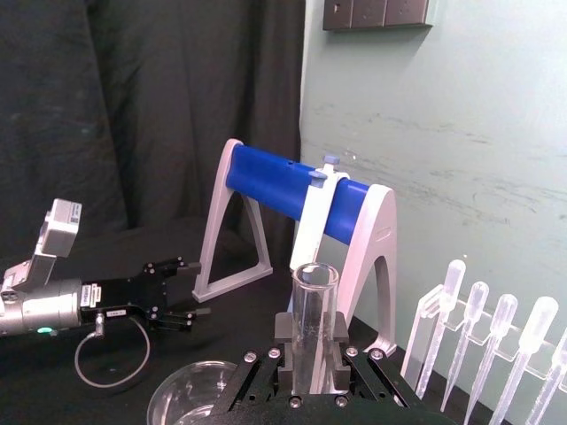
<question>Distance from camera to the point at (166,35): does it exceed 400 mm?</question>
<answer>Yes.</answer>
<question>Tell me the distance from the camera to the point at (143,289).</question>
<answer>448 mm.</answer>
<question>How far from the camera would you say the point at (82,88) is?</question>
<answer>686 mm.</answer>
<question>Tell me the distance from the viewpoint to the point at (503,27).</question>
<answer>583 mm.</answer>
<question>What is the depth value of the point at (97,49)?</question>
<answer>698 mm.</answer>
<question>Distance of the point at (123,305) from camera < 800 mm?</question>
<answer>Yes.</answer>
